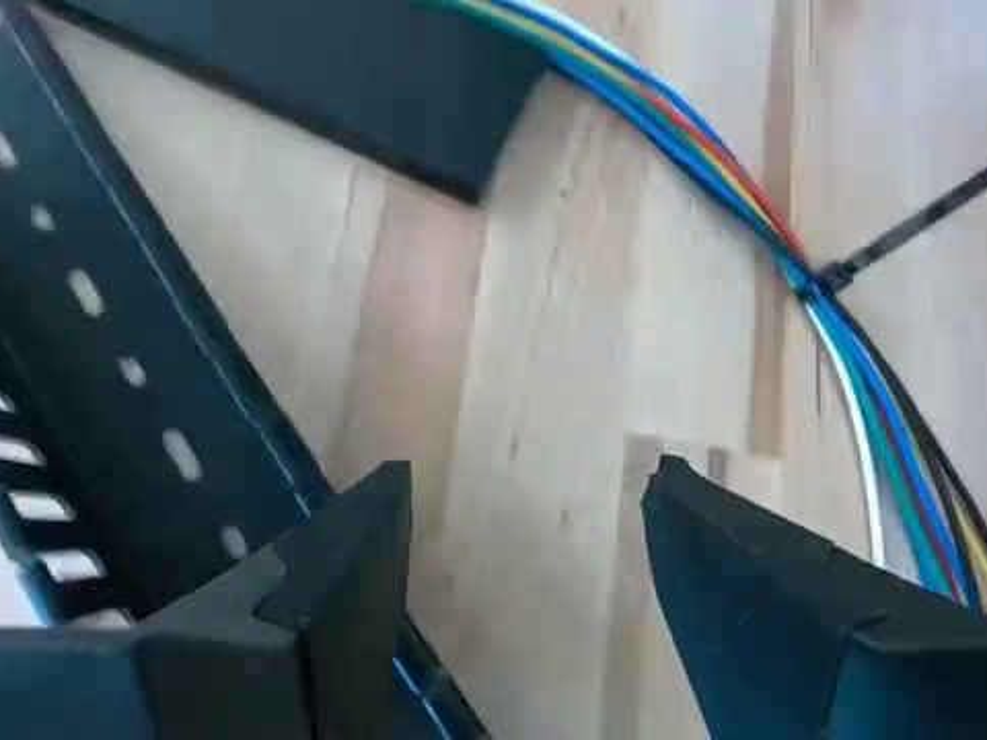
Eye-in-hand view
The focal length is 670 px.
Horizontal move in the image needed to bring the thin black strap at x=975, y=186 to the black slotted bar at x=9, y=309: left.
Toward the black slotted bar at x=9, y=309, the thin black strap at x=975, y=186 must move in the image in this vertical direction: down.
